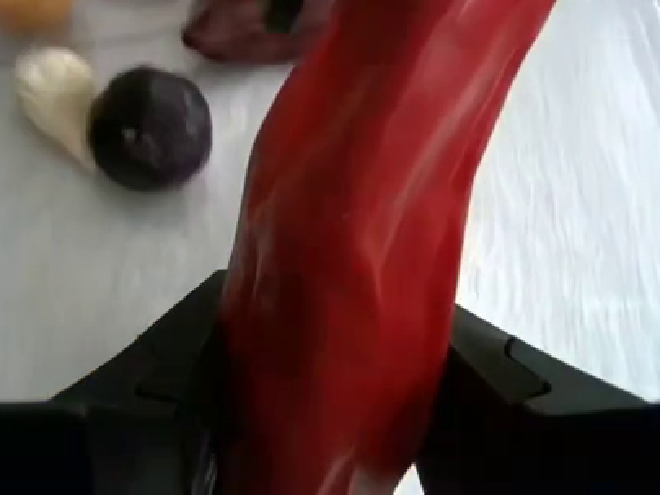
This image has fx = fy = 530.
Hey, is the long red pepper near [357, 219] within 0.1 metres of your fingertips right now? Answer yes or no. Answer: Yes.
